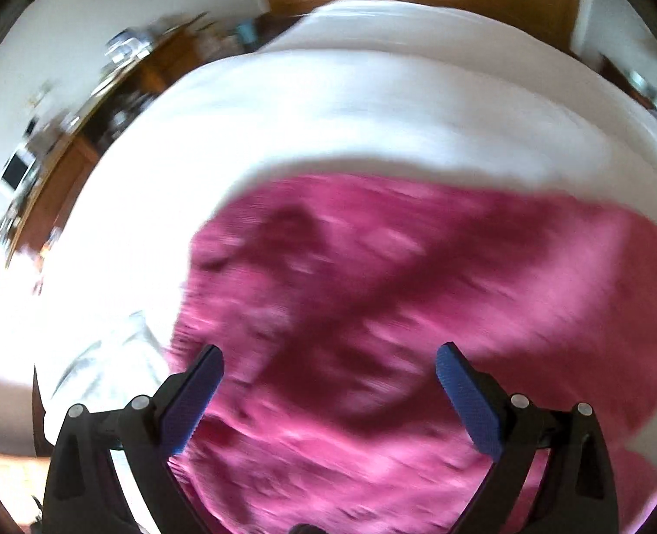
Work out whether the white bed at column 377, row 105 or the pink blanket at column 377, row 296 is the more distant one.

white bed

distance from camera to the surface at column 241, row 140 in cm?

25.0

Between the surface at column 283, row 96 and the surface at column 343, row 488, which is at greater depth?

surface at column 283, row 96

